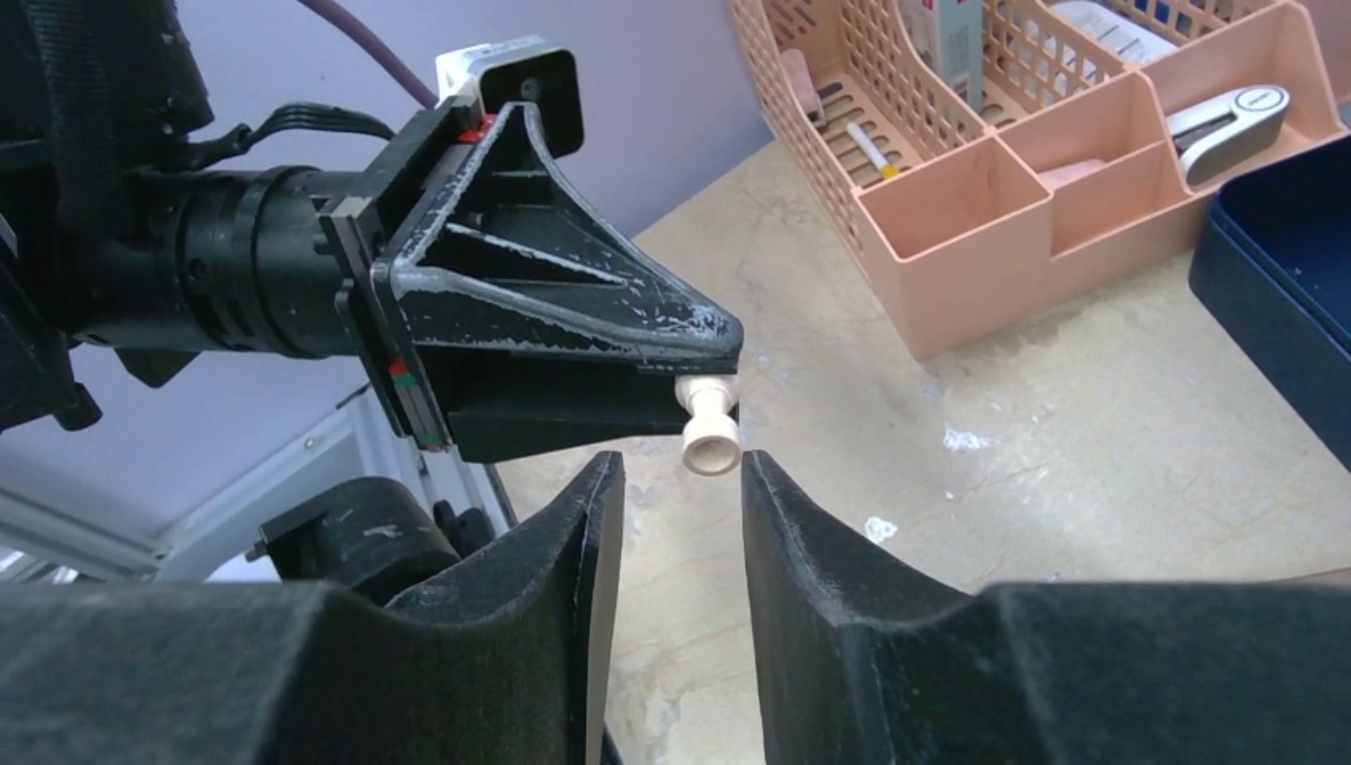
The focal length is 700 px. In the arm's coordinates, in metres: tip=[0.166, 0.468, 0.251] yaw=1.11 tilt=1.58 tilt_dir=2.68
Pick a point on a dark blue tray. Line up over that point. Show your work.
Dark blue tray: at (1273, 274)
Going straight down, the gripper lands at: (694, 483)
Error right in the image ≈ 0.223 m
Error up in the image ≈ 0.159 m
Image right, in the arm's axes = (cos(yaw), sin(yaw)) = (cos(1.11), sin(1.11)) = (0.445, 0.896)
Image up, in the arm's axes = (-sin(yaw), cos(yaw)) = (-0.896, 0.445)
Move = error right × image right + error up × image up = 0.223 × (0.445, 0.896) + 0.159 × (-0.896, 0.445) = (-0.043, 0.271) m
Goal = tip + move = (0.166, 0.468) + (-0.043, 0.271) = (0.123, 0.739) m
Distance to move = √((-0.043)² + 0.271²) = 0.274 m
Lined up already (within 0.02 m)? 0.274 ≥ 0.02, so no
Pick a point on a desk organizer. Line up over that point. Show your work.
Desk organizer: at (982, 246)
Going straight down, the gripper lands at: (694, 483)
Error right in the image ≈ 0.106 m
Error up in the image ≈ 0.202 m
Image right, in the arm's axes = (cos(yaw), sin(yaw)) = (cos(1.11), sin(1.11)) = (0.445, 0.896)
Image up, in the arm's axes = (-sin(yaw), cos(yaw)) = (-0.896, 0.445)
Move = error right × image right + error up × image up = 0.106 × (0.445, 0.896) + 0.202 × (-0.896, 0.445) = (-0.134, 0.185) m
Goal = tip + move = (0.166, 0.468) + (-0.134, 0.185) = (0.032, 0.653) m
Distance to move = √((-0.134)² + 0.185²) = 0.228 m
Lined up already (within 0.02 m)? 0.228 ≥ 0.02, so no
